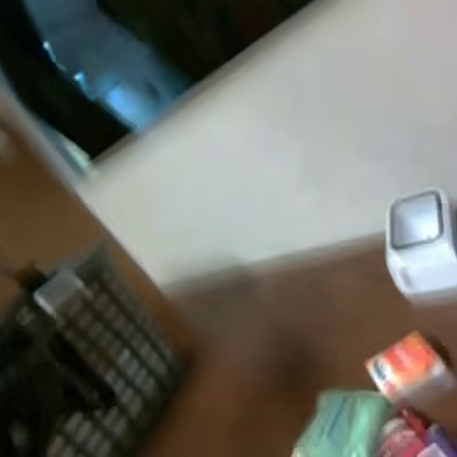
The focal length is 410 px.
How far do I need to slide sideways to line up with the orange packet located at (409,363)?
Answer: 16.0 cm right
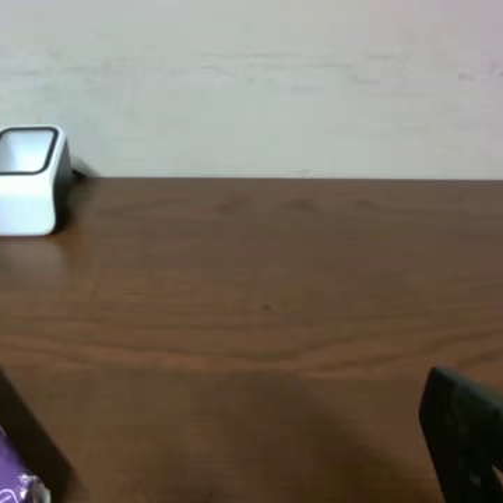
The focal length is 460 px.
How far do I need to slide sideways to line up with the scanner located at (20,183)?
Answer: 17.0 cm left
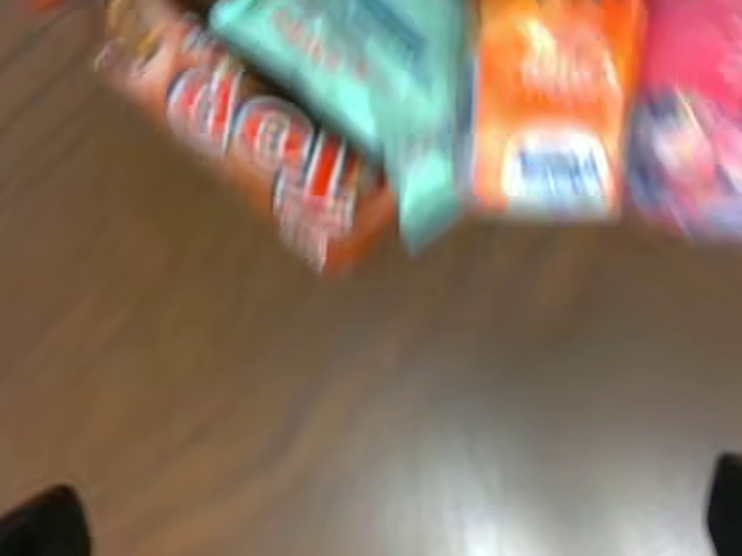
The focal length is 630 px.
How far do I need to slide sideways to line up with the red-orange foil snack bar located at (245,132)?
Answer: 5.6 cm left
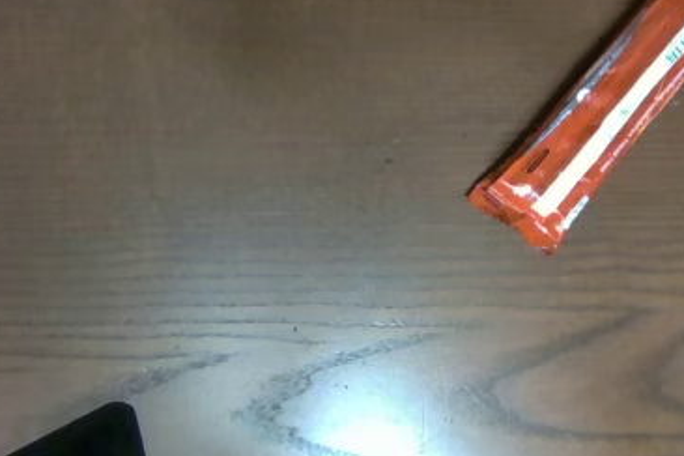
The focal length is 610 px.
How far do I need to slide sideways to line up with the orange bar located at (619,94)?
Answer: 9.4 cm right
